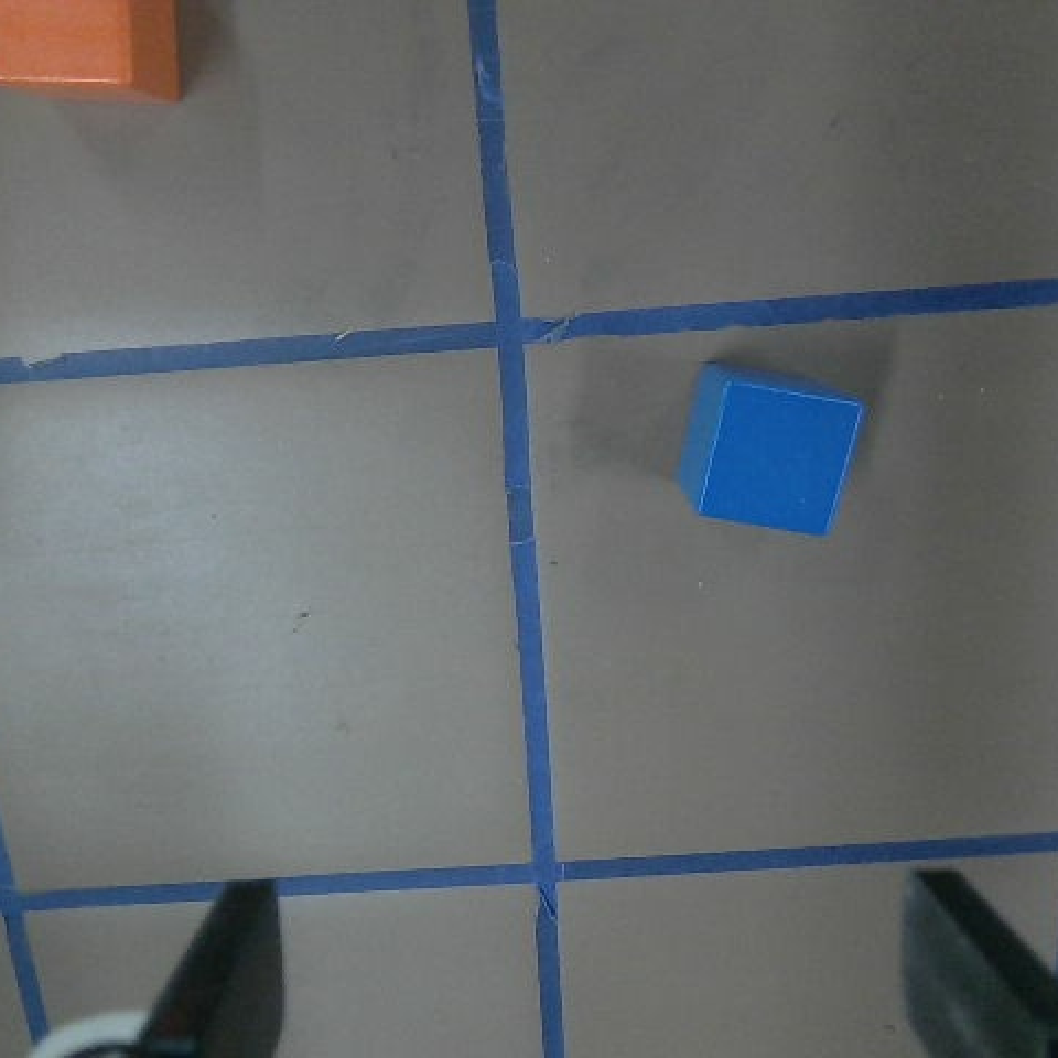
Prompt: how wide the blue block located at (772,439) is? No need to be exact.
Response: 6 centimetres.

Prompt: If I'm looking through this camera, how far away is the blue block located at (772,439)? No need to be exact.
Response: 35 centimetres.

